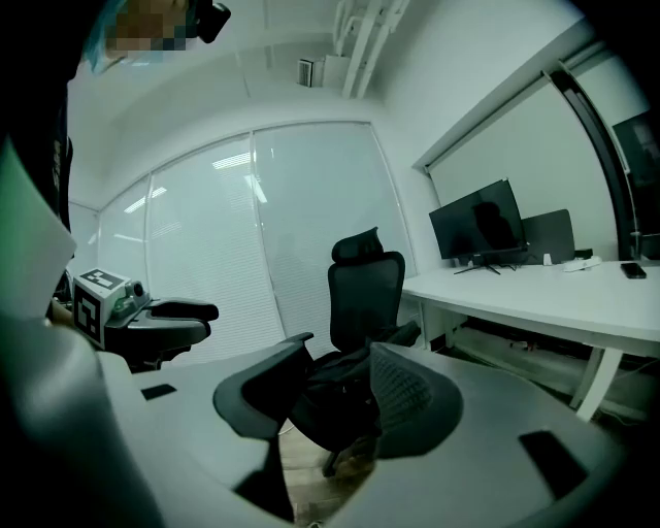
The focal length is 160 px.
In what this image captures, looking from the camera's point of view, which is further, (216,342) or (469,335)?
(469,335)

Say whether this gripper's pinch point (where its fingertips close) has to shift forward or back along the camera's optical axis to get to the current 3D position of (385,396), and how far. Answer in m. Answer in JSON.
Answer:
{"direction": "back", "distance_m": 0.027}

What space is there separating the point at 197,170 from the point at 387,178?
175.6 cm

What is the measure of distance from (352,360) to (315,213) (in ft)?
3.439

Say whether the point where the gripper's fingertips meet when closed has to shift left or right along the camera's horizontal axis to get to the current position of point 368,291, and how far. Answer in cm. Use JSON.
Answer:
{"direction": "right", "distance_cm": 20.5}

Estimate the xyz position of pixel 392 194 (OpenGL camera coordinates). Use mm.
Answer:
(557, 636, -1315)

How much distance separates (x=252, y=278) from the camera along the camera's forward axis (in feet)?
3.485

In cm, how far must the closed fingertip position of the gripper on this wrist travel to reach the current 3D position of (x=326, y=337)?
114.4

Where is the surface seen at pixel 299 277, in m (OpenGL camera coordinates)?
(-0.235, -0.106, -1.126)

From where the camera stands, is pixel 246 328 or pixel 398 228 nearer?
pixel 246 328

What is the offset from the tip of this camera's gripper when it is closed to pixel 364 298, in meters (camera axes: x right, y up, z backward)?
(0.185, -0.137, -0.719)

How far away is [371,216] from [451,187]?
0.821 m

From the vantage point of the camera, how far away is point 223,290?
1015mm

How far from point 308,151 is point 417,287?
1396 mm

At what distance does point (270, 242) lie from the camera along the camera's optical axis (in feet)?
3.629

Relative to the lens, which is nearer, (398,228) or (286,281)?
(286,281)

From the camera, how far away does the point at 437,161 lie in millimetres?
1183

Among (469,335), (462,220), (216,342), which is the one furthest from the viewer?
(469,335)

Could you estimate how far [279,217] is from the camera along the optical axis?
1129 mm

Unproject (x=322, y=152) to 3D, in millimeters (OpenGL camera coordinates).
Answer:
(-85, 999, -1225)

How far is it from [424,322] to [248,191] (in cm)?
190.0

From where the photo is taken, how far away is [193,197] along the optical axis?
1.006 metres

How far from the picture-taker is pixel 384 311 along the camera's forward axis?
719 mm

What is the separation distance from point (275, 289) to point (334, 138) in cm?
145.7

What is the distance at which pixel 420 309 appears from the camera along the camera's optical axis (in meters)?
1.283

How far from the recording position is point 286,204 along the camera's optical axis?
1142 millimetres

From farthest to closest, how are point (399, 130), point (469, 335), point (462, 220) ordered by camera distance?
point (399, 130), point (469, 335), point (462, 220)
